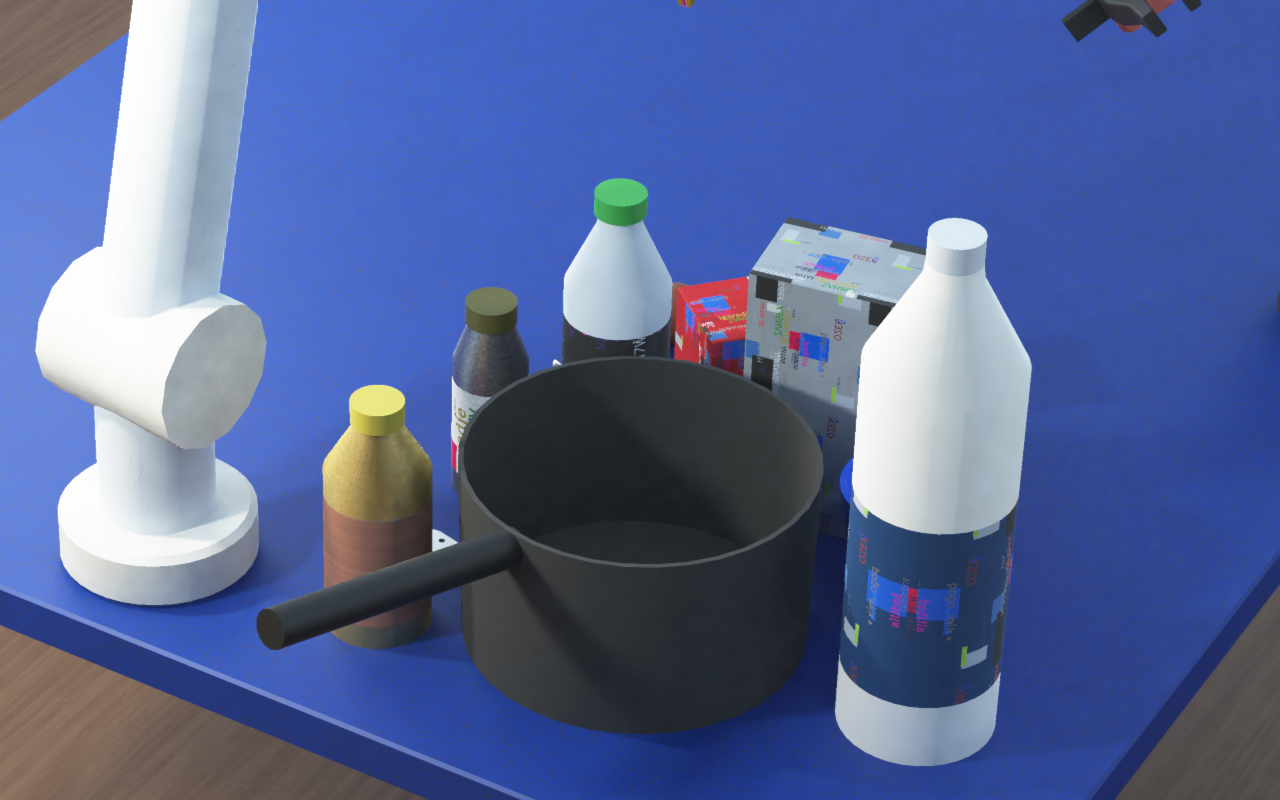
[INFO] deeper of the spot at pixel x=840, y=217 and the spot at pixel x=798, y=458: spot at pixel x=840, y=217
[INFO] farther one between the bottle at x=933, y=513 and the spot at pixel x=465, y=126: spot at pixel x=465, y=126
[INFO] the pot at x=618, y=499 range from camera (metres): 2.40
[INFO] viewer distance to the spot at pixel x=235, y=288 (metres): 2.61
